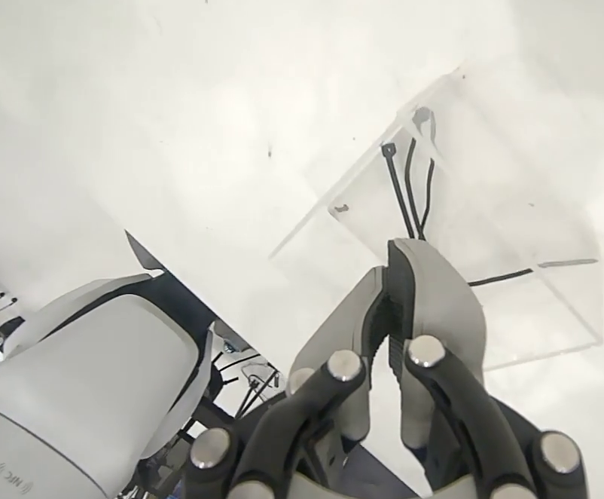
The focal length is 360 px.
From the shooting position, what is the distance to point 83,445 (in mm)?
419

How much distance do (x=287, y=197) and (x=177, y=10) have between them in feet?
0.30

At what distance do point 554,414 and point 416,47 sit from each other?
197 millimetres

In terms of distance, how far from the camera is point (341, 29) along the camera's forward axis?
126mm

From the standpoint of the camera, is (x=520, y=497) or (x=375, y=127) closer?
(x=520, y=497)

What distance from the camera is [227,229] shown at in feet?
0.79

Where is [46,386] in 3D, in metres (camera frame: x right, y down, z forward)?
(-0.274, 0.148, 0.425)

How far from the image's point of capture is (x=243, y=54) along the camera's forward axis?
15.6 cm

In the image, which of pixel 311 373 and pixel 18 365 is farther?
pixel 18 365

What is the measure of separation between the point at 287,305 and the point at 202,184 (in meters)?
0.10

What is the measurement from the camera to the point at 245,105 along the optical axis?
172 mm

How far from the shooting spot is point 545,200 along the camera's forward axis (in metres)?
0.11

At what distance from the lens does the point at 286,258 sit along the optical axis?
22.2cm

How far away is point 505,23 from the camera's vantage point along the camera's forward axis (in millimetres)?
95

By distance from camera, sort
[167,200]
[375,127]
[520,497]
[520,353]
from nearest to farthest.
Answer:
[520,497] < [375,127] < [520,353] < [167,200]

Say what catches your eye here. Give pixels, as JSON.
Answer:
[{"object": "clear acrylic stand", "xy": [525, 200]}, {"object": "black zip tie", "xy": [395, 176]}]

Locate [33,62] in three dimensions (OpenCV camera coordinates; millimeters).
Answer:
(-167, -116, 252)

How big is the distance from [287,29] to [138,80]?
102 mm
